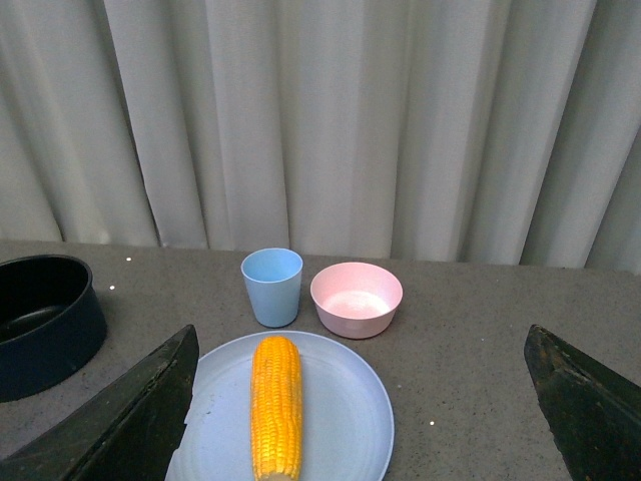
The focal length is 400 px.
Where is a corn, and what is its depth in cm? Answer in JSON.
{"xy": [276, 378], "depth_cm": 38.9}
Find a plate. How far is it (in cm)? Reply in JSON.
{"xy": [348, 428], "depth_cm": 39.0}
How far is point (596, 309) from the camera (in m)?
0.556
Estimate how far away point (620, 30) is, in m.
0.486
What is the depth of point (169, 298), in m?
0.583
